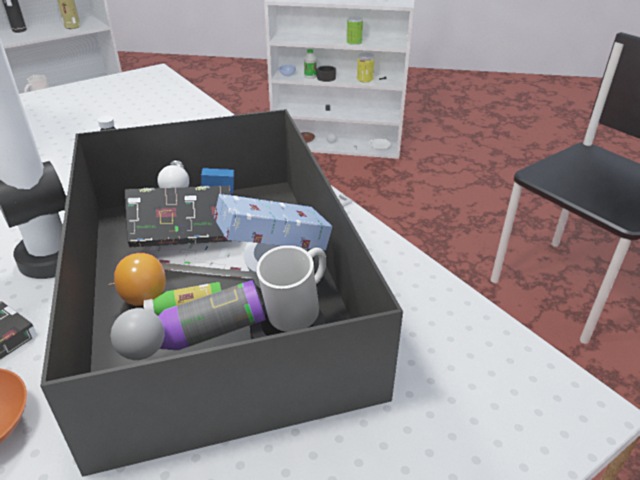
Operator: Checking: how far is the box located at (173, 216) from my camera right now? Roughly is fine. Don't use digits.
Robot: ninety-six centimetres
Operator: Estimate the camera's range to the bulb located at (173, 176). Roughly is fine. Don't use digits.
Robot: ninety-nine centimetres
Operator: Need depth of the block located at (218, 178) from the camera. Roughly is fine. Don't use digits.
Robot: one hundred two centimetres
